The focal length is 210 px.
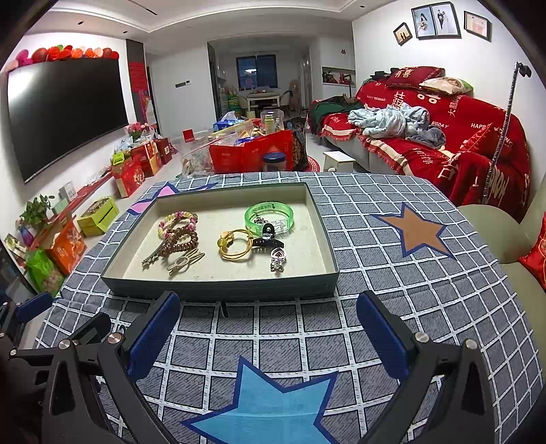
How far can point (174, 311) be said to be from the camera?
9.4 cm

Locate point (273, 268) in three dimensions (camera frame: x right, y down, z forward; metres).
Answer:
(0.007, 0.042, 0.248)

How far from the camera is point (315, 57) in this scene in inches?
134.99

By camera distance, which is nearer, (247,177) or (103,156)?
(247,177)

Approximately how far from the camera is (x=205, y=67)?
3396mm

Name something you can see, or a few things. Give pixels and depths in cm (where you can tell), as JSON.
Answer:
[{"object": "sofa", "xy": [455, 132]}, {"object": "small silver charm", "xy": [277, 260], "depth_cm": 25.2}, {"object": "shallow grey tray", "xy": [218, 289], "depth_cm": 20.4}, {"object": "table stand red gift bags", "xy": [251, 155], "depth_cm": 75.1}, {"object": "blue star", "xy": [270, 403], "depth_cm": 13.1}, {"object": "clear green bangle", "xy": [270, 217]}]

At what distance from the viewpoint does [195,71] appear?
3403 mm

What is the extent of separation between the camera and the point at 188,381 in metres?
0.146

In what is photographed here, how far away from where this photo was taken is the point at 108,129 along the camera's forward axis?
180.1cm

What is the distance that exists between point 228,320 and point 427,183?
1.788ft

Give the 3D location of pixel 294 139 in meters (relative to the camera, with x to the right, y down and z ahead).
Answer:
(0.123, -0.426, 0.882)

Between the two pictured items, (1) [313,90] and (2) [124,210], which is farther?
(1) [313,90]

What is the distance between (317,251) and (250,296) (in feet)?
0.361

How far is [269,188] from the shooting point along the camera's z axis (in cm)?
36.3

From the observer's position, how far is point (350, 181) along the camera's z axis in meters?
0.436

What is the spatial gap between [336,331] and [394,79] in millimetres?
2467

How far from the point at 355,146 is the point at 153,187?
5.323ft

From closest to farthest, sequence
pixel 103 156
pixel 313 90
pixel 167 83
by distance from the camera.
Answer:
pixel 103 156
pixel 167 83
pixel 313 90
